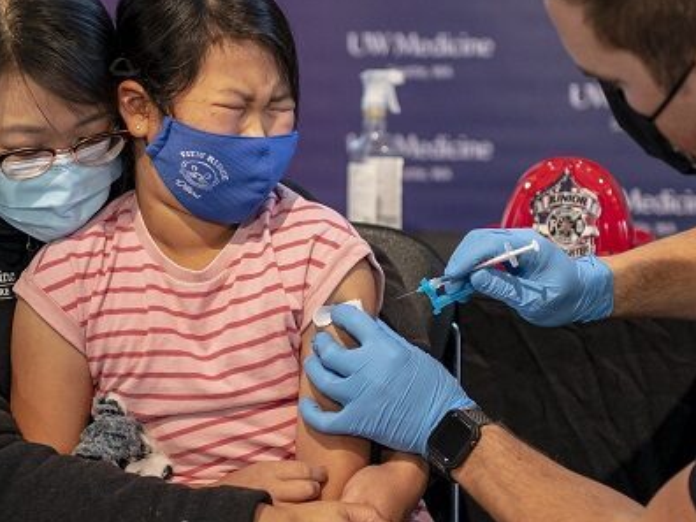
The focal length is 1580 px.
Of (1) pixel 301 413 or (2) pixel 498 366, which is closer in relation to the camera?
(1) pixel 301 413

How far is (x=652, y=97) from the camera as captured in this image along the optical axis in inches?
60.2

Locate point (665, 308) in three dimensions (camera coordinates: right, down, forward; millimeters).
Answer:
(414, 62, 2076)

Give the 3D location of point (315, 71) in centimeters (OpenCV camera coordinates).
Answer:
(-10, -57, 474)

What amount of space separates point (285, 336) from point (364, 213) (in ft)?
3.67

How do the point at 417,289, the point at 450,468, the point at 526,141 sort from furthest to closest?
1. the point at 526,141
2. the point at 417,289
3. the point at 450,468

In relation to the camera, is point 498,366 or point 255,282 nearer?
point 255,282

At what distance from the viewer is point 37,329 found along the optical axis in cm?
186

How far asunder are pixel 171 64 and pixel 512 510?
0.64m

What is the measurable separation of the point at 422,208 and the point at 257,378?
117 inches

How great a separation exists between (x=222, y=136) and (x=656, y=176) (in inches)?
115

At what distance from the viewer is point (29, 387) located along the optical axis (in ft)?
6.12

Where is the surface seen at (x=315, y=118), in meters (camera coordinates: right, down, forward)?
(-0.10, -0.43, 4.75)

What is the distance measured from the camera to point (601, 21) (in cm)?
146

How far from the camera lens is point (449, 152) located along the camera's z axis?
472cm

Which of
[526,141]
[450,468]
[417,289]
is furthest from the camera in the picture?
[526,141]

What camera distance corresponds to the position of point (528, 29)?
4606 mm

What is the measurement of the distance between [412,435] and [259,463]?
0.19m

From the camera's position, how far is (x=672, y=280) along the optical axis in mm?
2063

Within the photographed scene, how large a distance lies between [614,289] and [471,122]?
2673 mm

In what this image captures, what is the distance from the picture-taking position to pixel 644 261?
2.08 meters

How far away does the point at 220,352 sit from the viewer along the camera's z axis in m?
1.86
